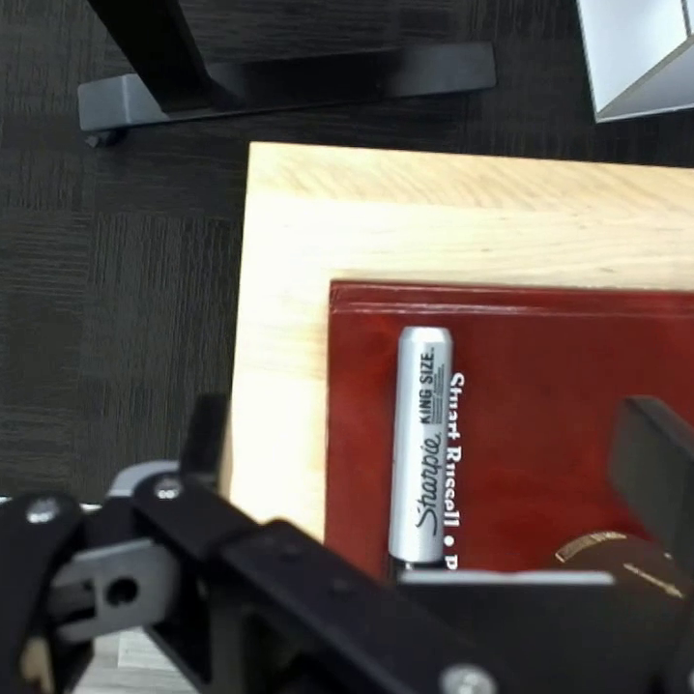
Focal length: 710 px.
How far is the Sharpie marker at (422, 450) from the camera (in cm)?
28.1
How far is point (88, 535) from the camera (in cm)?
11.0
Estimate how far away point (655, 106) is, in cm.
115.5
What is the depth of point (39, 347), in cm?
120.2
